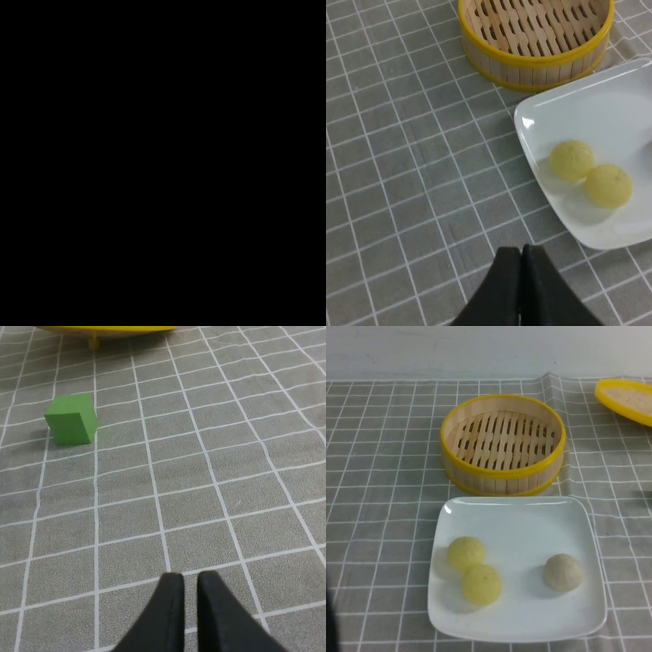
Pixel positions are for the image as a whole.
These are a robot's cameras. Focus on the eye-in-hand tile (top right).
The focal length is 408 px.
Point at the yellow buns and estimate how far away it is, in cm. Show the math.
Pixel: (571, 160)
Opposite edges: (553, 148), (589, 172)
Size in pixels = √((589 - 553)² + (172 - 148)²) = 43 px
Physical size ≈ 5.1 cm
Depth = focal length · physical size / size in pixels = 408 · 5.1 / 43 = 48.4 cm
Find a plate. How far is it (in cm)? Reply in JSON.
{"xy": [619, 100], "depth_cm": 55.7}
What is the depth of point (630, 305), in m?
0.438
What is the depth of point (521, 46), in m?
0.582
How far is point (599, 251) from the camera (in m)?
0.469
